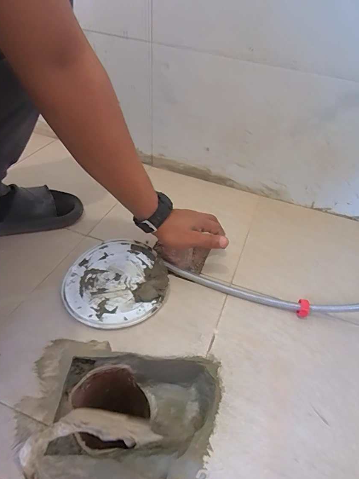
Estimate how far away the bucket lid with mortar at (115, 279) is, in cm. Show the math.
Edges: (61, 285), (169, 285)
Physical size ≈ 18.0 cm
Size in pixels = 169 − 61 = 108 px
Focal length ≈ 300 px
Distance = focal length × physical size ÷ size in pixels = 300 × 18.0 ÷ 108 = 50.0 cm
